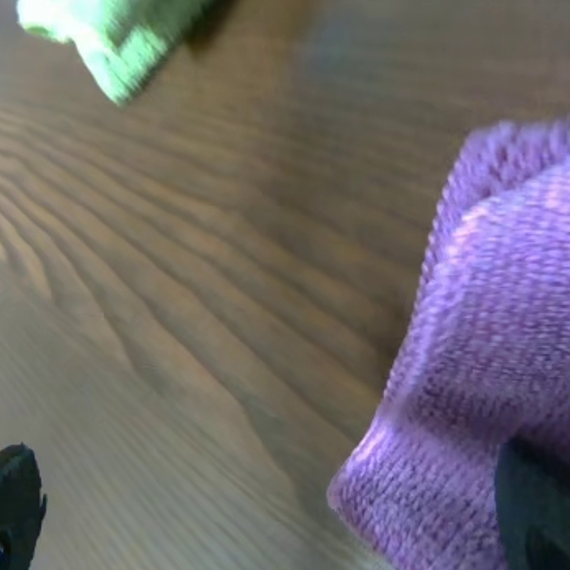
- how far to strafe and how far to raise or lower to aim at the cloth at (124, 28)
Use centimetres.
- Left by 5.4 cm / up by 7.8 cm.
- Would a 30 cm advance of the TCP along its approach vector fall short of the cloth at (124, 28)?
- No.
